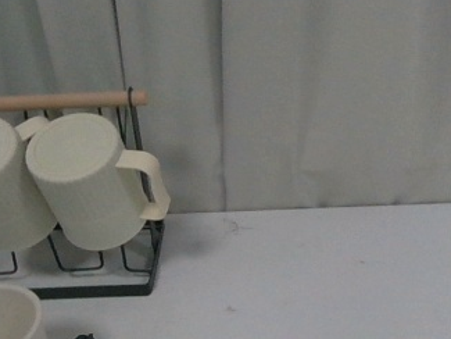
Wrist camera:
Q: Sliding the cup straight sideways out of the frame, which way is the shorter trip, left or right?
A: left
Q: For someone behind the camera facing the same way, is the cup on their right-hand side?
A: no
